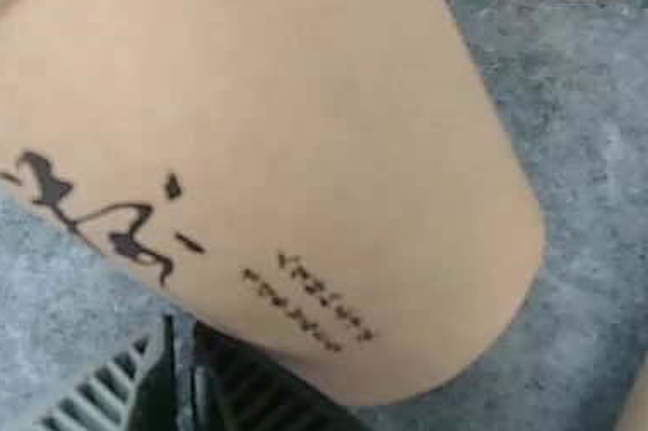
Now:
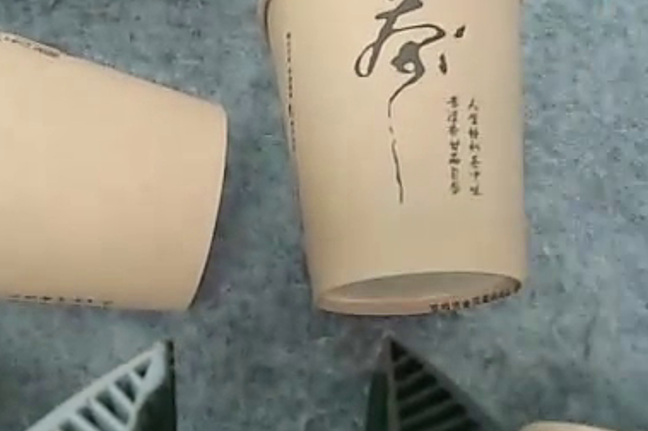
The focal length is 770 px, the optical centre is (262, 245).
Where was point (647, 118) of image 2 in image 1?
out of view
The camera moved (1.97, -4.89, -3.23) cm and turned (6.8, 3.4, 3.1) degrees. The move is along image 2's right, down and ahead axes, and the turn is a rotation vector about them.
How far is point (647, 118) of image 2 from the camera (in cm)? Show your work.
Same point in image 1: out of view, so can't triangulate
Depth ≈ 24.9 cm
